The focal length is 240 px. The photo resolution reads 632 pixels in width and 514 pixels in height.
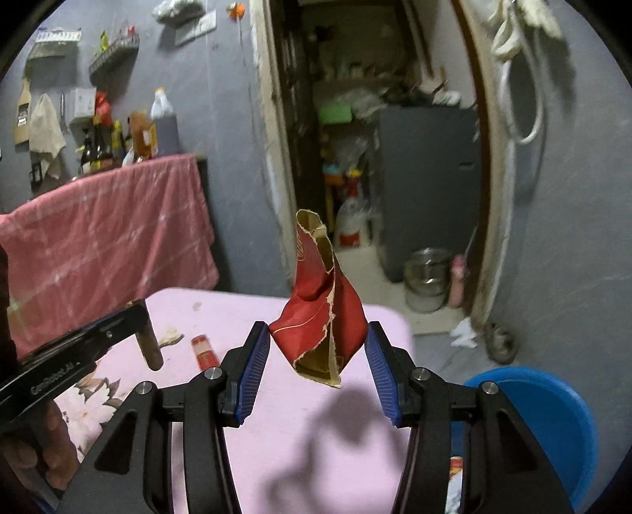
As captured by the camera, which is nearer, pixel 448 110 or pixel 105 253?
pixel 105 253

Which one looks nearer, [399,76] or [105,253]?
[105,253]

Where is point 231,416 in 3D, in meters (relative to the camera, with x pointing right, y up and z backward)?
(-0.026, -0.048, -0.062)

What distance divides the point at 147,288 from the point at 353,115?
171.6 centimetres

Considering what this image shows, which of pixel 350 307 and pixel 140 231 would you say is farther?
pixel 140 231

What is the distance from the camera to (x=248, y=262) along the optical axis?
82.8 cm

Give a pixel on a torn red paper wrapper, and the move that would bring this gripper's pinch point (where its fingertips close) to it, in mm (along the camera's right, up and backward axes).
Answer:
(322, 316), offset (2, 15, 29)

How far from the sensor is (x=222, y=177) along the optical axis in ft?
2.302

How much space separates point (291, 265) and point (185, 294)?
0.457 metres

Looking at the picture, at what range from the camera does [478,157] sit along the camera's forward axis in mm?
850

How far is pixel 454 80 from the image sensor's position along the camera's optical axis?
915mm

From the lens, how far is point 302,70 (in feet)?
3.818

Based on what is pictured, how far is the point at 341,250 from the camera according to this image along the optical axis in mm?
1650

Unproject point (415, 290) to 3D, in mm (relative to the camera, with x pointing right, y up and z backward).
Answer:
(421, -108, -938)

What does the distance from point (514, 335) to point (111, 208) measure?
1239 mm

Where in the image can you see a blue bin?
(552, 419)

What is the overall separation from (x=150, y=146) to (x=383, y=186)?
918 mm

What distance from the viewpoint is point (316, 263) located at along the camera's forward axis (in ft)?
0.360

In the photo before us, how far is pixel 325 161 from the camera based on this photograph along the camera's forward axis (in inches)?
59.35
